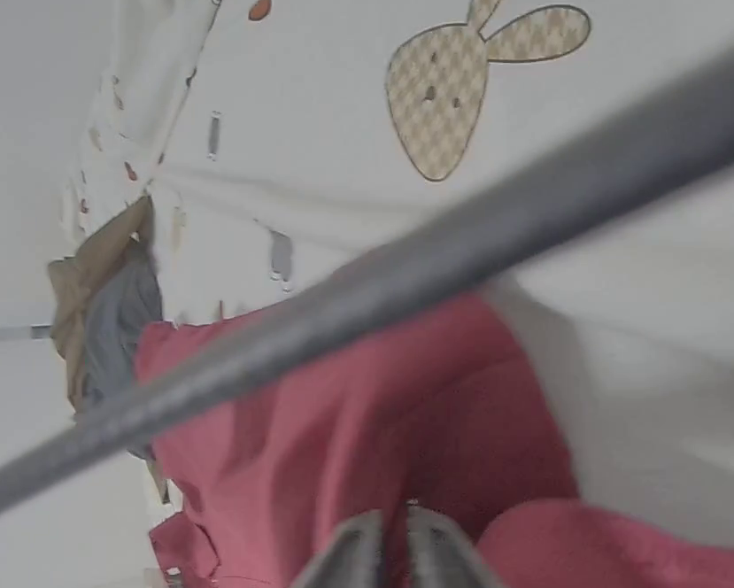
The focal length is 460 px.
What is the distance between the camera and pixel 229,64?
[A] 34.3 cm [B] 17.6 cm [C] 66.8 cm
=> A
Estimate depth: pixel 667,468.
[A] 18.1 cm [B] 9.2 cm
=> B
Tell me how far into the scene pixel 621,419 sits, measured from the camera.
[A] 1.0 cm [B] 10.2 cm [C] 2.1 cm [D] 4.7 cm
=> B
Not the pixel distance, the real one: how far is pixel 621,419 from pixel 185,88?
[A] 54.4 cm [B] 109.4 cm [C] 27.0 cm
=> A
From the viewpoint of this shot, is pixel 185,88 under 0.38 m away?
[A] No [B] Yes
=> A
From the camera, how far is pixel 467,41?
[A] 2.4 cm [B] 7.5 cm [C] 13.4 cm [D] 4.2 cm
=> C
